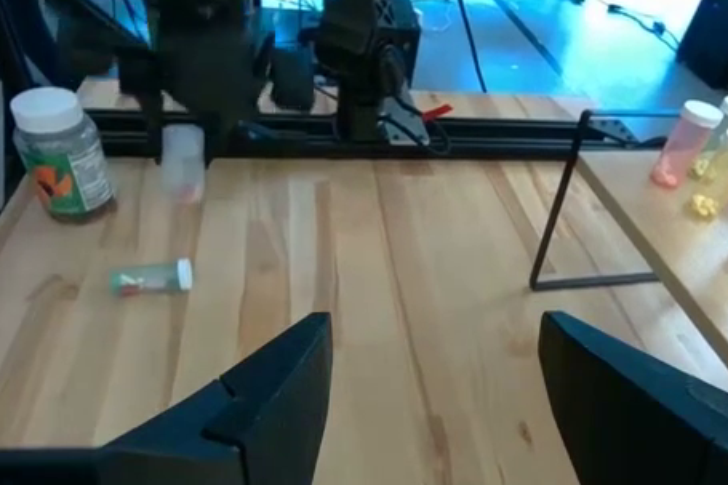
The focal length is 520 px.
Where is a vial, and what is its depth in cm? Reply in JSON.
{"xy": [180, 156], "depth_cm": 42.4}
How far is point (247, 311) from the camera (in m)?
0.443
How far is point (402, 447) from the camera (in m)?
0.371
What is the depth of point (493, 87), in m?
2.665
